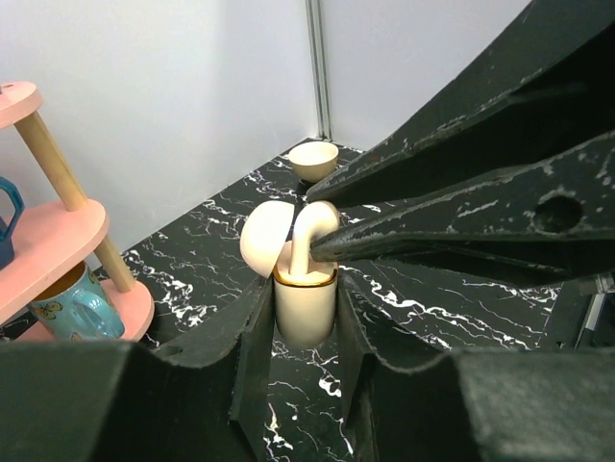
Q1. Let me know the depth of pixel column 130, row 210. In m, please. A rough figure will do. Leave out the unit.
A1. 0.74

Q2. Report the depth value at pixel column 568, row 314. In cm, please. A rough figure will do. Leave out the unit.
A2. 52

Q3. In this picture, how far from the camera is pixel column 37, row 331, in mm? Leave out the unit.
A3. 575

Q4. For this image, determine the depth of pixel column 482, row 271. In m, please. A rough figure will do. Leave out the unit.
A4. 0.13

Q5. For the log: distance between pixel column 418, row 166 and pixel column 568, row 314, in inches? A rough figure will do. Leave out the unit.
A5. 22

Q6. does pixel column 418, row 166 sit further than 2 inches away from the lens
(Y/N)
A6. Y.

